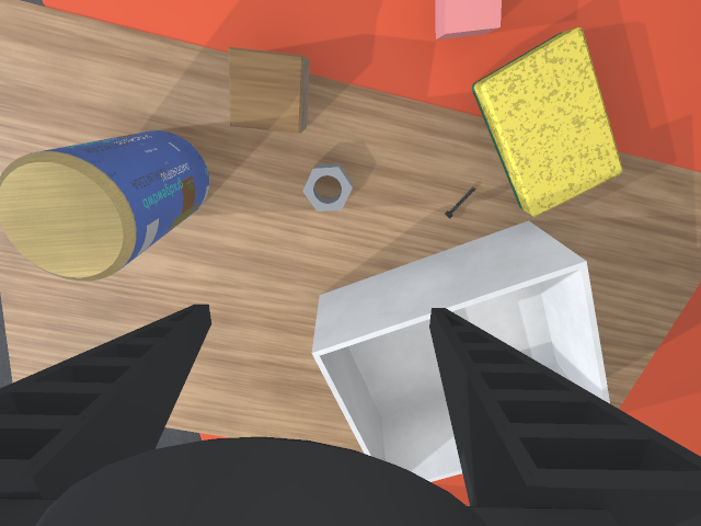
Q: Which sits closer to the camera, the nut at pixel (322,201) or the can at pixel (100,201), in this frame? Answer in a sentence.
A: Between the nut at pixel (322,201) and the can at pixel (100,201), the lens is nearest to the can.
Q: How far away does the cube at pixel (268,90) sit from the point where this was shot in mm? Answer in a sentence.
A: From the viewpoint of this photo, the cube at pixel (268,90) is 237 millimeters away.
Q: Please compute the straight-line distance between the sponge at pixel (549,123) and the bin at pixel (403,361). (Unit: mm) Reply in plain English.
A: Straight-line distance, the sponge at pixel (549,123) to the bin at pixel (403,361): 229 millimeters.
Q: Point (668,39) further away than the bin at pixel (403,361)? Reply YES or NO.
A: NO
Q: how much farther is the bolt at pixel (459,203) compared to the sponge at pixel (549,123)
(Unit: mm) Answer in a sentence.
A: The depth gap between the sponge at pixel (549,123) and the farther bolt at pixel (459,203) is 42 millimeters.
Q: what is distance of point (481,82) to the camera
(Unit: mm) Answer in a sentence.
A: The camera sees point (481,82) at a depth of 260 millimeters.
